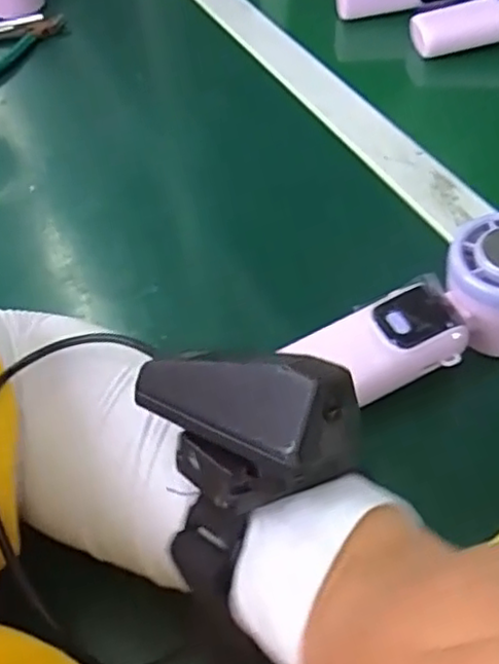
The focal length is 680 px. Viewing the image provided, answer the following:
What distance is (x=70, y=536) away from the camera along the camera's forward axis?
0.281 metres

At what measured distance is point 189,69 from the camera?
1.959 ft

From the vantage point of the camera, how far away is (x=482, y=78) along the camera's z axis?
56.9 cm

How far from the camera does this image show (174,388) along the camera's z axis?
218mm

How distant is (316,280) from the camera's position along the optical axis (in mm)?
516

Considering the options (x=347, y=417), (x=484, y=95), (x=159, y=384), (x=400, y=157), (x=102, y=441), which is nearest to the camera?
(x=347, y=417)

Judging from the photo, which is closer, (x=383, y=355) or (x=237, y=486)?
(x=237, y=486)

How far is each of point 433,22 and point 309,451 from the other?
0.475 meters

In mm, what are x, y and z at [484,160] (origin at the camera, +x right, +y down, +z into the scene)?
(219, -161, 634)

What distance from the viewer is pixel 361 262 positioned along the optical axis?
1.625 feet

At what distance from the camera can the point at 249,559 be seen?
21.1cm

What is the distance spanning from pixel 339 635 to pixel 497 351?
21.2cm

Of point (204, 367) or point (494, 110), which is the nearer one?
point (204, 367)

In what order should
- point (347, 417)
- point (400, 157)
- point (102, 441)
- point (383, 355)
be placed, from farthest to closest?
point (400, 157) > point (383, 355) > point (102, 441) > point (347, 417)

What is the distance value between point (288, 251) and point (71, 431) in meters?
0.299

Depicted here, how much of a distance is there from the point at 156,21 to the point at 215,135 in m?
0.176

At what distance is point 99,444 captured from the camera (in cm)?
26.1

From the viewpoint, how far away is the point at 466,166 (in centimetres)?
63.8

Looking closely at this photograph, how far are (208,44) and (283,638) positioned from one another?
0.530 meters

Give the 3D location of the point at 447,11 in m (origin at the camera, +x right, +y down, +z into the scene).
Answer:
(0.162, -0.262, 0.542)

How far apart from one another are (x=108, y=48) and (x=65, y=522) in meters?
0.507

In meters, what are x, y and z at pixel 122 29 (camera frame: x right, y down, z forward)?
(-0.126, -0.302, 0.648)
